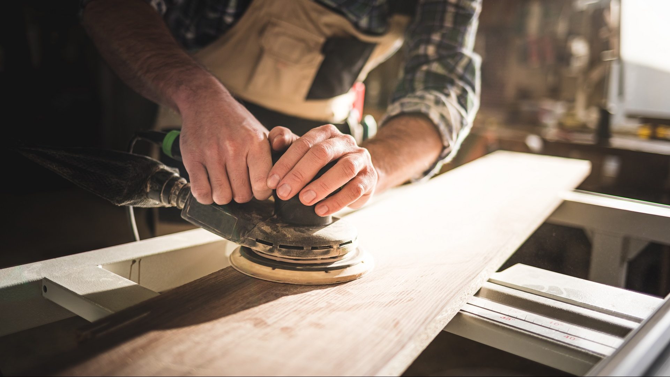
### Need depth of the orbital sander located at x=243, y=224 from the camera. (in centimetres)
56.7 centimetres

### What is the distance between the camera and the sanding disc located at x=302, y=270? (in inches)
21.9 inches

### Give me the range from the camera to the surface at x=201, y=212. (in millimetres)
585 millimetres

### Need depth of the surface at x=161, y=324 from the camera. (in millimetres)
459 millimetres

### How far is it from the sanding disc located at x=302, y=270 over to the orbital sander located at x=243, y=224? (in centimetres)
7.3 centimetres

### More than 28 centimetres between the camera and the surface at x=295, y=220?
yes

